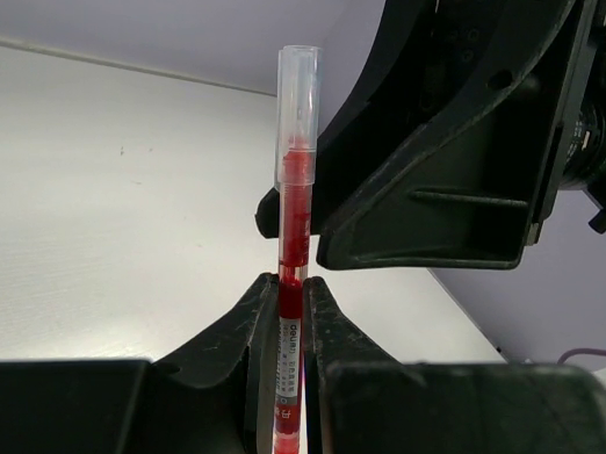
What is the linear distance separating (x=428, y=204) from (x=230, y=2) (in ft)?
2.483

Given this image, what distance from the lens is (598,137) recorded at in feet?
0.638

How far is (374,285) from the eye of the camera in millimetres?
668

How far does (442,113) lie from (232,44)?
2.599ft

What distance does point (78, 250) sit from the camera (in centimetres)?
42.1

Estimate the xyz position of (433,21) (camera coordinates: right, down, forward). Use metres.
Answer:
(0.052, -0.082, 0.180)

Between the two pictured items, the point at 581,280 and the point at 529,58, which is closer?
the point at 529,58

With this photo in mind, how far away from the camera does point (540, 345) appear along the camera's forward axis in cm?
76.0

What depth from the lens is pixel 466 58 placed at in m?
0.172

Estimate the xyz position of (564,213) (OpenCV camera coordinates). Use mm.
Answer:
(419, -22, 717)

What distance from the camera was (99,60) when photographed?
0.680 meters

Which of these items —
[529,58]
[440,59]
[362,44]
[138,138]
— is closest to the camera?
[529,58]

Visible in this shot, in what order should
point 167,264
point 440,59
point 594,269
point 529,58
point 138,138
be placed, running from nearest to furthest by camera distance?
1. point 529,58
2. point 440,59
3. point 167,264
4. point 138,138
5. point 594,269

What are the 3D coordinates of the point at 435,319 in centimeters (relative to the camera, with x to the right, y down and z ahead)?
(20.6, 14.4, 69.9)

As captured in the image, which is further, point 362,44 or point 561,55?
point 362,44

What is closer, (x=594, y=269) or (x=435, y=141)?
(x=435, y=141)

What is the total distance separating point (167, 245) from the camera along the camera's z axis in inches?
19.25

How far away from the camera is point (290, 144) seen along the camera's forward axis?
128 mm

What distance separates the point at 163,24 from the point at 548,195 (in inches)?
28.78

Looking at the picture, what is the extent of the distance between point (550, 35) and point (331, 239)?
0.297 feet

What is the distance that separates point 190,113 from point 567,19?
638mm

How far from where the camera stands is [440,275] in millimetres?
863
